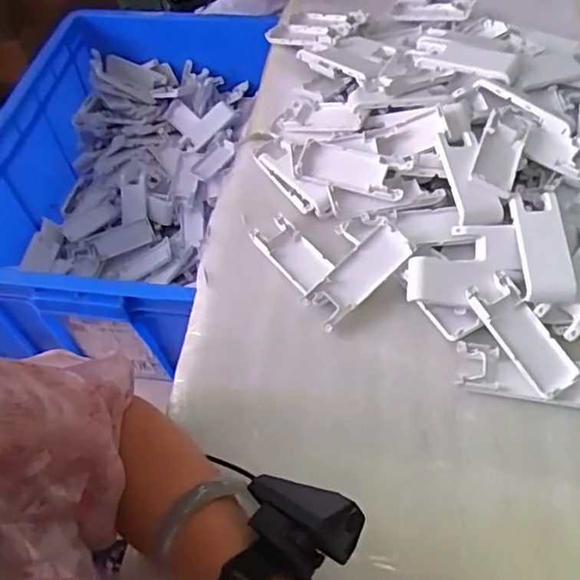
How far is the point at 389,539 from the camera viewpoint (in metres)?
0.390

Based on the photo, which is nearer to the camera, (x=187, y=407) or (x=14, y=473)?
(x=14, y=473)

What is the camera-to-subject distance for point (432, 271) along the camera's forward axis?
0.482m

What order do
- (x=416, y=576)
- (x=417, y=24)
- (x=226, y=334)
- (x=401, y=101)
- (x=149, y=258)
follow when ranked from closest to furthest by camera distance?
(x=416, y=576) → (x=226, y=334) → (x=401, y=101) → (x=417, y=24) → (x=149, y=258)

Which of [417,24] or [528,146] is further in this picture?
[417,24]

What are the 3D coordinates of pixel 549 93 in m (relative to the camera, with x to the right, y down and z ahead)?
(0.266, -0.201, 0.587)

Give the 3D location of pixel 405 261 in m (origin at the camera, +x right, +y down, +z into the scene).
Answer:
(0.099, -0.024, 0.488)

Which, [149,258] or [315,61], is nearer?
[315,61]

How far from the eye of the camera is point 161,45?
0.904m

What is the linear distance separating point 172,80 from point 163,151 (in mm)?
123

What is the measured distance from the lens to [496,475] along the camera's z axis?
0.410 m

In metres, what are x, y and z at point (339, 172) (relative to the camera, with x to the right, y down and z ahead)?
(0.047, -0.112, 0.545)

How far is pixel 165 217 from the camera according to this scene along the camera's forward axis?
0.859 m

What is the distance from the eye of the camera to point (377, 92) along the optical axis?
0.564 m

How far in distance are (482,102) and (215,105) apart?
484mm

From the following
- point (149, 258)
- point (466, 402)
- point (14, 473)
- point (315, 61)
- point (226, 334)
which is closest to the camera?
point (14, 473)

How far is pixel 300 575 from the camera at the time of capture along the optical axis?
1.045 ft

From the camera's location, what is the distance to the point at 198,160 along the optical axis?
863mm

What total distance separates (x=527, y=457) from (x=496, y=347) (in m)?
0.090

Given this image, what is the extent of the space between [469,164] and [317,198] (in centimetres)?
14.2

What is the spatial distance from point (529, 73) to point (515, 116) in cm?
7.2

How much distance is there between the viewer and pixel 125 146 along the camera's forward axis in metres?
0.921

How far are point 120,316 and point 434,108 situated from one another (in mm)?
383
